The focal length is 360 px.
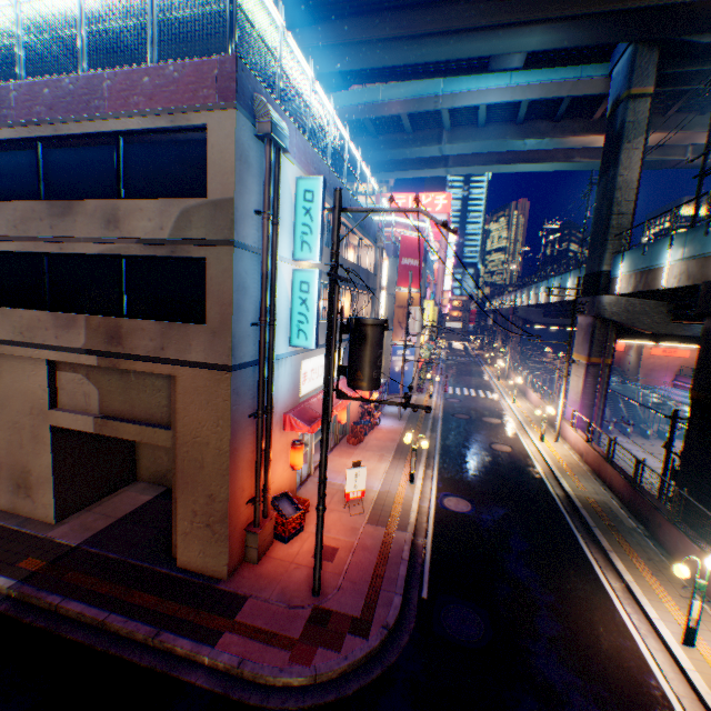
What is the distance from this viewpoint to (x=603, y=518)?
13672 mm

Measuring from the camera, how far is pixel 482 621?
896 cm

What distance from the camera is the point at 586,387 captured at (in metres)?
24.6

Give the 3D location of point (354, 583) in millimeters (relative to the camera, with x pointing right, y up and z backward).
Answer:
(-15, -6196, -9648)

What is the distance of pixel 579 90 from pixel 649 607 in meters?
33.6

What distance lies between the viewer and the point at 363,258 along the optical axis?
76.3 ft

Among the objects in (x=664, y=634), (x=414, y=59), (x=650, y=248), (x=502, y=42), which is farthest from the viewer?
(x=414, y=59)

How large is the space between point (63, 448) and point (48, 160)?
8.68 m

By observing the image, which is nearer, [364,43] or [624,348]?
[364,43]

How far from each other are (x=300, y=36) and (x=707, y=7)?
22.9 m

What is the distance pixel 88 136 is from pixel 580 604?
1806cm

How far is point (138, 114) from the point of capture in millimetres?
8633

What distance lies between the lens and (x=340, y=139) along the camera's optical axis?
36281 mm

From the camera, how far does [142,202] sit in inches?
349

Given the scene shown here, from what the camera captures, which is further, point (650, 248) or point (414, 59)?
point (414, 59)

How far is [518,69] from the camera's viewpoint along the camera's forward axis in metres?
26.5

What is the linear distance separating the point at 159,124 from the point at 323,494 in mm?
9801

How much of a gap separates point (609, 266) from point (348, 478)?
2267 centimetres

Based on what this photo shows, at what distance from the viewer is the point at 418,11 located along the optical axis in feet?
71.4

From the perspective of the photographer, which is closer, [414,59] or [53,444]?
[53,444]

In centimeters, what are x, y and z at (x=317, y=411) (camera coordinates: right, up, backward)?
(-143, -210, -1329)

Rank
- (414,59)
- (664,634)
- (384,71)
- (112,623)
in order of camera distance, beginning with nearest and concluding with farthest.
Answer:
(112,623) < (664,634) < (414,59) < (384,71)

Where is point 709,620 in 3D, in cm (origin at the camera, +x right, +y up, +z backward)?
(914, -684, -918)
